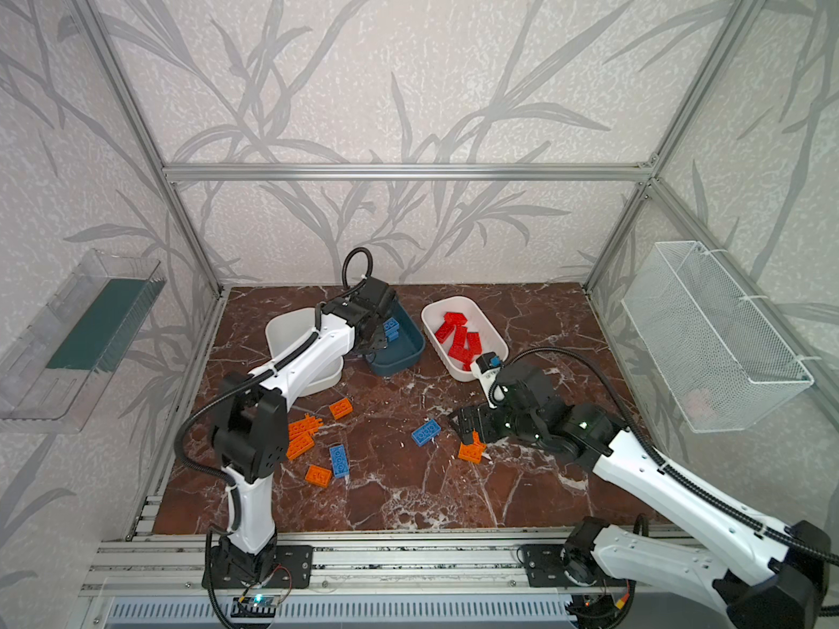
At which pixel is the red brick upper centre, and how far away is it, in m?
(450, 320), 1.096 m
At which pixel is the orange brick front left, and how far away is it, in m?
(318, 475), 0.850 m
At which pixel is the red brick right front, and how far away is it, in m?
(444, 331), 1.087 m
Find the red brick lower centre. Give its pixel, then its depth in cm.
(458, 351), 105.7 cm
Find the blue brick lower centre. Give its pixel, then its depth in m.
(421, 435), 0.908 m
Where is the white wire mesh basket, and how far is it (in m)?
(733, 370), 0.625 m
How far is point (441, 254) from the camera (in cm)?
119.2
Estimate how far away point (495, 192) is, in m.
1.038
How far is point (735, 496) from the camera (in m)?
0.774
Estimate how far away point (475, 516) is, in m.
0.811
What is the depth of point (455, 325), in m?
1.111
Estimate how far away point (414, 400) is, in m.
0.986
